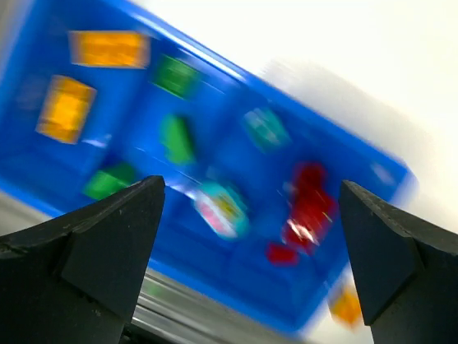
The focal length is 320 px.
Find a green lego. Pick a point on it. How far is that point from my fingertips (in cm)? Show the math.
Where the fingertips would meet: at (249, 185), depth ≈ 14.9 cm
Green lego: at (111, 179), depth ≈ 31.7 cm
Ahead = object depth − fingertip depth = 31.7 − 14.9 = 16.8 cm
Right of the fingertips ≈ -14.3 cm
Down from the fingertips ≈ 1.3 cm
Distance = √(ahead² + right² + down²) = √(16.8² + (-14.3)² + 1.3²) = 22.1 cm
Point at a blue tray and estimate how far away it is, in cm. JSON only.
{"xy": [45, 173], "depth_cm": 32.1}
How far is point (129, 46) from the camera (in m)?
0.308
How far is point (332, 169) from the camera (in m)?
0.357
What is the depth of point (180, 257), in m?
0.315
